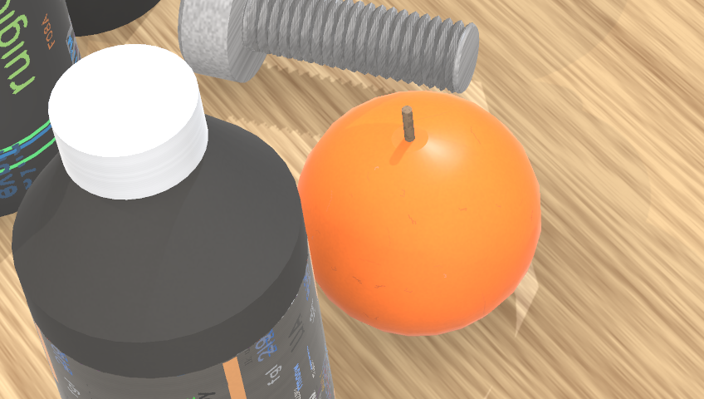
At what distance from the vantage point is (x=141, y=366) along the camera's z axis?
420 millimetres

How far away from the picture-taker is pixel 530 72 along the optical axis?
1.874ft

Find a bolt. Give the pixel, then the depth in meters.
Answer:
(326, 40), 0.555 meters

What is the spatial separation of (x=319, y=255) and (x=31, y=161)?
0.093m

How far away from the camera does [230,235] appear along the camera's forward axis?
41.4 centimetres

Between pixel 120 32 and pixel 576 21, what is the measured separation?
0.434 feet

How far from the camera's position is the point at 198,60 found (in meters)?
0.561

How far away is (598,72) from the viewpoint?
1.866 feet

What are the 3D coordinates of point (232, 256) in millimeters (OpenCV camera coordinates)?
(-24, 12, 414)

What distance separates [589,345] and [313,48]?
114 mm

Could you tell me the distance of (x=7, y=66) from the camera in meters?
0.512

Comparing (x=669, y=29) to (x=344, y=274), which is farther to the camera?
(x=669, y=29)

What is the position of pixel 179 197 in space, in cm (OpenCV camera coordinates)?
(-3.4, 0.0, 40.7)

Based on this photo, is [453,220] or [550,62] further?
[550,62]

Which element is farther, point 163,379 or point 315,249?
point 315,249

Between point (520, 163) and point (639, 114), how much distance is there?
0.076 meters

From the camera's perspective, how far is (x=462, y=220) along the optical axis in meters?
0.478

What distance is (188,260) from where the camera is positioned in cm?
41.0
